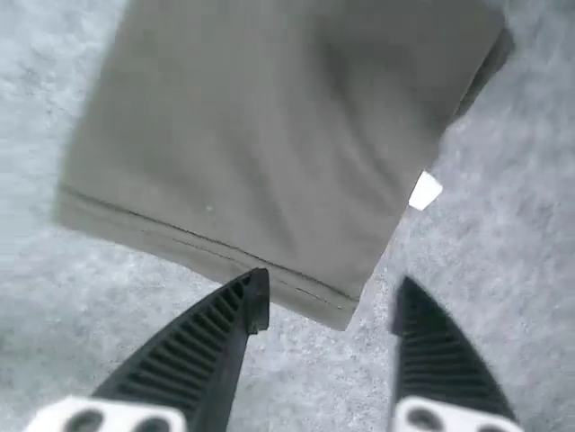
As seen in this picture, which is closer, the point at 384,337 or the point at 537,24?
the point at 537,24

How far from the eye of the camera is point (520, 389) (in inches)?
9.19

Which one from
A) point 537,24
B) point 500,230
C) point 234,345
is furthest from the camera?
point 500,230

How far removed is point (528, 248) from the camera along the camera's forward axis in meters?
0.209

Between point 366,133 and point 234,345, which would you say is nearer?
point 234,345

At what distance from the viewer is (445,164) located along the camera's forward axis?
0.657 feet

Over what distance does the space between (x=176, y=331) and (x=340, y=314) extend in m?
0.146

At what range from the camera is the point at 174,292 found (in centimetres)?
23.8

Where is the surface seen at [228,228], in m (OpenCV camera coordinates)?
(-0.037, 0.006, 0.222)

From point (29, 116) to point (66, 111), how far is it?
0.022 meters

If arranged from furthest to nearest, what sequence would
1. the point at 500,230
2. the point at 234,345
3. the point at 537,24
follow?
the point at 500,230 > the point at 537,24 > the point at 234,345

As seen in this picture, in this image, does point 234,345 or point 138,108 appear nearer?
point 234,345

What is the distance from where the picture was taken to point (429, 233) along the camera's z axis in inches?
8.35

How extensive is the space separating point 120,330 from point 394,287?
0.549ft

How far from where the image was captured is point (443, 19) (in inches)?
7.19

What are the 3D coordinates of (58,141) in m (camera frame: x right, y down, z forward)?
(-0.127, -0.040, 0.218)

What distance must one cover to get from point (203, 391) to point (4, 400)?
0.280m

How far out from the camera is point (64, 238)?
234 mm

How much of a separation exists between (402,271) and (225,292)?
0.128 metres

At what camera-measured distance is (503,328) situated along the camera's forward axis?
0.224 metres

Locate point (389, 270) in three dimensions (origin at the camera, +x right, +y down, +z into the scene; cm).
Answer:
(5.1, 2.9, 22.0)

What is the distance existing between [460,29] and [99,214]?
207 mm

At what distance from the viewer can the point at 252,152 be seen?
20.9cm
